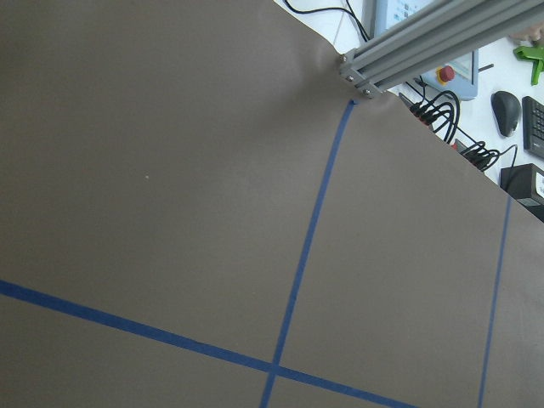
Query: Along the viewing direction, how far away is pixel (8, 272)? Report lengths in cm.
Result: 31.2cm
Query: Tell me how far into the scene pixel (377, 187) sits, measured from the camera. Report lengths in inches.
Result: 21.2in
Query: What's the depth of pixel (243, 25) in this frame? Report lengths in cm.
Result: 44.9cm
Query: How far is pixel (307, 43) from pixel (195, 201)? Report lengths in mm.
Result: 253mm
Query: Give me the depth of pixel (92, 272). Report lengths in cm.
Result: 34.4cm
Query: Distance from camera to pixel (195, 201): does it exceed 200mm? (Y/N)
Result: Y
